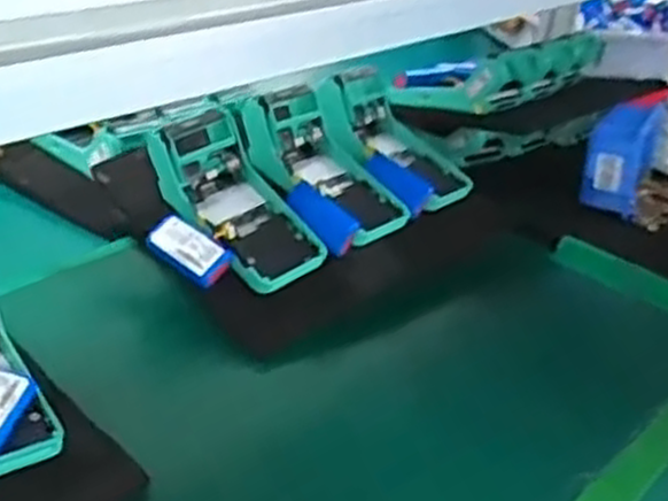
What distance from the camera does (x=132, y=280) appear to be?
77.7cm

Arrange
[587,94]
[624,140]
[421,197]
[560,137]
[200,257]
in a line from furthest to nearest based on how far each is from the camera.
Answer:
[587,94], [560,137], [624,140], [421,197], [200,257]

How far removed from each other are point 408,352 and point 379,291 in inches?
2.21

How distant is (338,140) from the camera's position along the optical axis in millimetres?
870

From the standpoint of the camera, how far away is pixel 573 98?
149.2 centimetres

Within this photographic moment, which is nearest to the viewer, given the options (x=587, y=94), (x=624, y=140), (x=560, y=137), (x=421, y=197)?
(x=421, y=197)

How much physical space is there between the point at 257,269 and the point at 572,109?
93.7 cm

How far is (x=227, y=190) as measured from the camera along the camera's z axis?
0.804 m

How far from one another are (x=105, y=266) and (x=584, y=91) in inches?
38.05

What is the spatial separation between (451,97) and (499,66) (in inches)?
3.07

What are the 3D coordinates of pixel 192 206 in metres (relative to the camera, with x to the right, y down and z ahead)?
(-0.120, -0.037, 0.752)

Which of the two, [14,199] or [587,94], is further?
[587,94]

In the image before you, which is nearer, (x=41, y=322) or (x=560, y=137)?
(x=41, y=322)

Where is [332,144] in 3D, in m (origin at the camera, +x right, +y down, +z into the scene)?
(-0.002, -0.103, 0.870)

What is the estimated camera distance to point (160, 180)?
0.779 m

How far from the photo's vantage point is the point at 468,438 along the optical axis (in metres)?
0.755

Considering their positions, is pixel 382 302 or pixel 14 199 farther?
pixel 14 199

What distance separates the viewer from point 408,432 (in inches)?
29.50

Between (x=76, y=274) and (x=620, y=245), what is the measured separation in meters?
0.569

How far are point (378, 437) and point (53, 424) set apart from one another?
295mm

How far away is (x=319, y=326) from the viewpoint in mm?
743

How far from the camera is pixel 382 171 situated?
860 mm

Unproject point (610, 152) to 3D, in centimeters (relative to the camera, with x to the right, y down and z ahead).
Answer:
(29.5, -10.5, 98.7)
